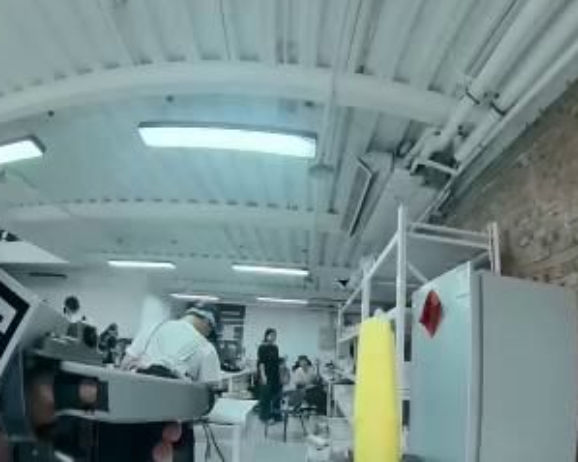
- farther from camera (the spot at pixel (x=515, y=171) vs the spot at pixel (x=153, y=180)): spot at pixel (x=153, y=180)
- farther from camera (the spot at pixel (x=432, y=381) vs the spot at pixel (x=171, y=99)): spot at pixel (x=171, y=99)
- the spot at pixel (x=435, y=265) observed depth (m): 1.76
